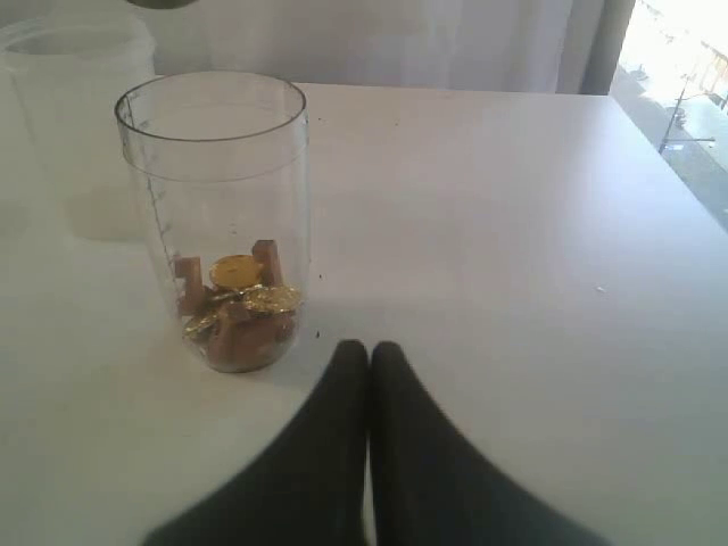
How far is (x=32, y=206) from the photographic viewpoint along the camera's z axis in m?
0.48

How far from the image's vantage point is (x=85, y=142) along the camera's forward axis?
0.39 meters

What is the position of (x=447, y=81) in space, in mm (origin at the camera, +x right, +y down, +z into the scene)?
(119, -237, 789)

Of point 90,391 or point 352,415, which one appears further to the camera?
point 90,391

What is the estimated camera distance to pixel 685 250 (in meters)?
0.45

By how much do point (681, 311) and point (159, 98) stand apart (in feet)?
1.19

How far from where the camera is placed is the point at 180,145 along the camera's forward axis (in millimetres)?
235

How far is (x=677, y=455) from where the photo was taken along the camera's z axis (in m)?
0.30

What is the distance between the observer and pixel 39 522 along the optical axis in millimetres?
260

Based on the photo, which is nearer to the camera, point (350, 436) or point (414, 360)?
point (350, 436)

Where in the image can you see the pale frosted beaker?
(77,114)

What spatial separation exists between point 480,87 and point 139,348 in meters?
0.62

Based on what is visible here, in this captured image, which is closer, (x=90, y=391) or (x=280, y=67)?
(x=90, y=391)

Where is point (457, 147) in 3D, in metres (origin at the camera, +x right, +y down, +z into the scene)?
(0.101, -0.109, 0.596)

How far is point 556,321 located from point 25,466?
12.64 inches

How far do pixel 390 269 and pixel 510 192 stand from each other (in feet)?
0.55

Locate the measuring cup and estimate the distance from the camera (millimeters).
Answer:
(216, 193), 253 millimeters

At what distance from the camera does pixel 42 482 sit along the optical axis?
0.906 feet

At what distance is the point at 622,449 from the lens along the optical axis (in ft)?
0.98
